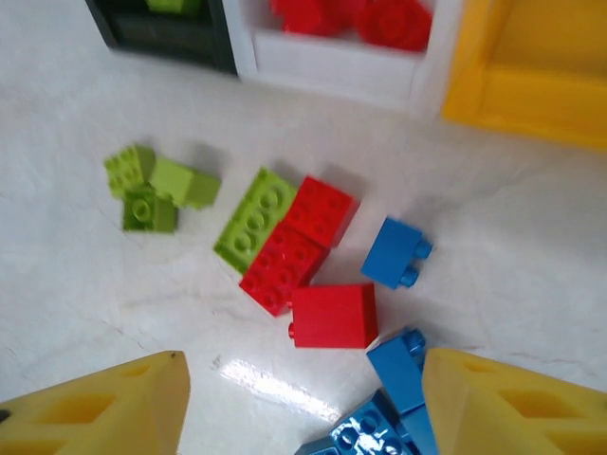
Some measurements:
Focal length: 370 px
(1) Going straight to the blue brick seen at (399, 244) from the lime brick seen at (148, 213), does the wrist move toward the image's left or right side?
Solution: Right.
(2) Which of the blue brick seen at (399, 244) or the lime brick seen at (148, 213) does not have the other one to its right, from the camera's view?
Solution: The blue brick.
